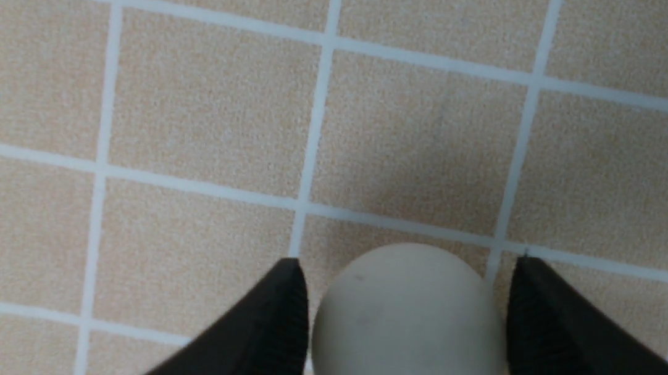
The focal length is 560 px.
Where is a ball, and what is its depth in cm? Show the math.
Location: (407, 318)
Endpoints: (318, 309), (497, 309)
Size in the image = 497 - 318 = 179 px
Physical size ~ 3.5 cm
Depth = focal length * physical size / size in the image = 560 * 3.5 / 179 = 10.9 cm
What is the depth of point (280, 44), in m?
0.124
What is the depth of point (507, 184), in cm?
12.9
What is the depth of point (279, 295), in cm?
9.6
